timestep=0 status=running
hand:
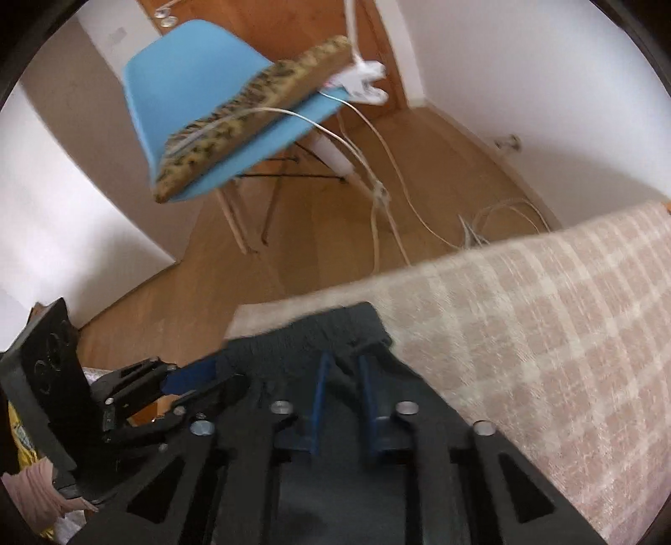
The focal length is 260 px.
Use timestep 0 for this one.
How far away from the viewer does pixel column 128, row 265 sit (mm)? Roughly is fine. 1027
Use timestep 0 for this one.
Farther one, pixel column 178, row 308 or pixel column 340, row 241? pixel column 178, row 308
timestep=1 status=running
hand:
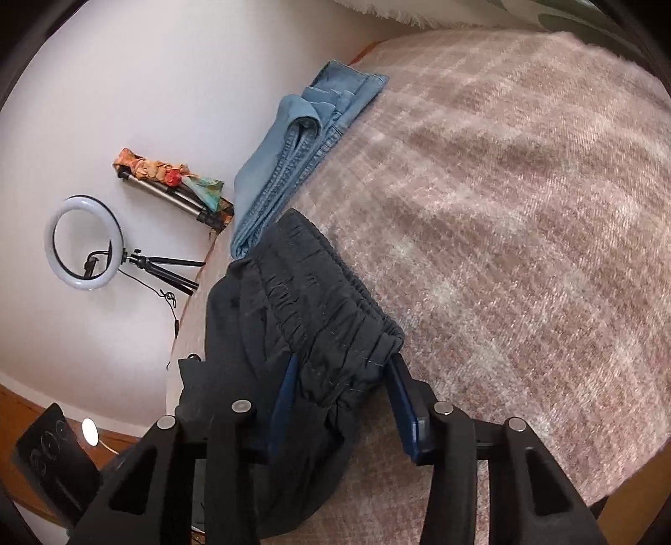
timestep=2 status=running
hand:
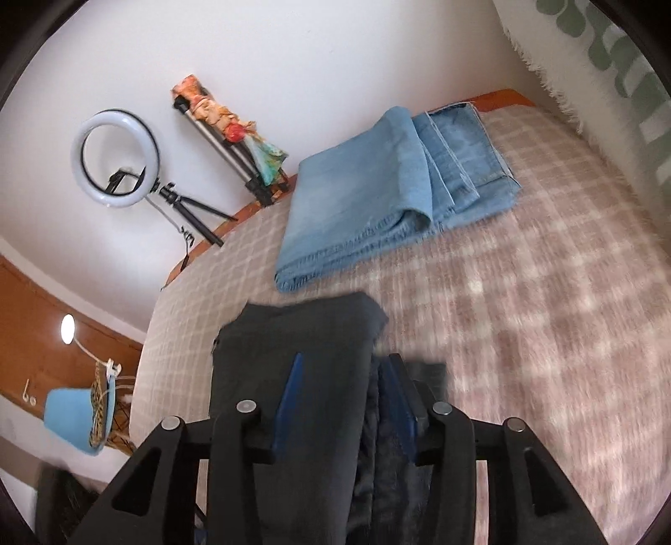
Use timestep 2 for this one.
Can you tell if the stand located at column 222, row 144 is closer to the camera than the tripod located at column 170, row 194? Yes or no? Yes.
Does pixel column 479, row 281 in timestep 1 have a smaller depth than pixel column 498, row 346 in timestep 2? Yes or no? Yes.
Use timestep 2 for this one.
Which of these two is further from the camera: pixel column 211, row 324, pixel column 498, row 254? pixel column 211, row 324
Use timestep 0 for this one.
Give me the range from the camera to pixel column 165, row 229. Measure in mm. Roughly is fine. 1052
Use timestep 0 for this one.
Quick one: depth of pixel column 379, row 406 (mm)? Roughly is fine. 79
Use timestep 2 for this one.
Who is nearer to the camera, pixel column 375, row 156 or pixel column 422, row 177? pixel column 422, row 177
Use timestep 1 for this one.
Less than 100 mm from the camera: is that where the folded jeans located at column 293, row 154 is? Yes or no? No.
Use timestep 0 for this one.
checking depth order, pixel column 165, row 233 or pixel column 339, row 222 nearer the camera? pixel column 339, row 222
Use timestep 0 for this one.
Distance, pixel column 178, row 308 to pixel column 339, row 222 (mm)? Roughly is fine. 733
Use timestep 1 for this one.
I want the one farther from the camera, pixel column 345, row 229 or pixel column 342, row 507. pixel column 345, row 229
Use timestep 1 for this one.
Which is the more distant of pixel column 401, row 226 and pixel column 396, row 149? pixel column 396, row 149
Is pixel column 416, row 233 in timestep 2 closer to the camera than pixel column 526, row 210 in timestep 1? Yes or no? No.
